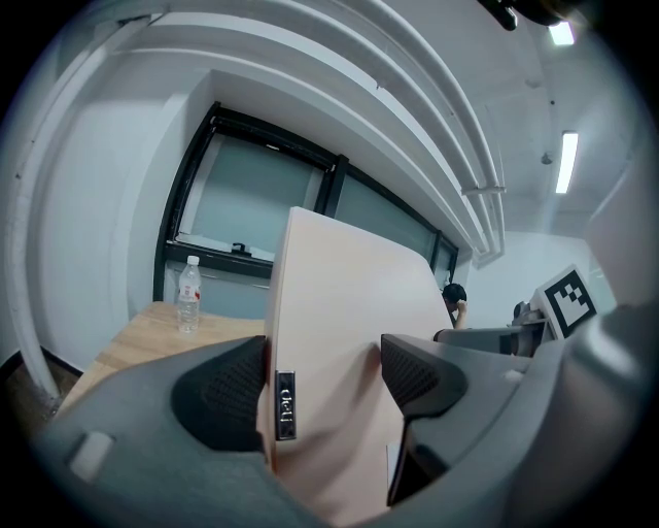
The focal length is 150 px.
Question: Which is closer to the camera if you compare pixel 465,287 and pixel 348,130?
Answer: Pixel 348,130

Question: Estimate the distance from the camera to pixel 230,204. In inches, please.
Answer: 31.9 inches

Question: How far is pixel 243,208 from me, looking through this camera? In inches, please.
Answer: 33.5 inches

Question: Pixel 313,182 and pixel 261,174: distance? In inches, please.
Answer: 14.3 inches

Question: Where along the depth axis is pixel 241,310, counting from the camera? In inches, please.
Answer: 35.8 inches

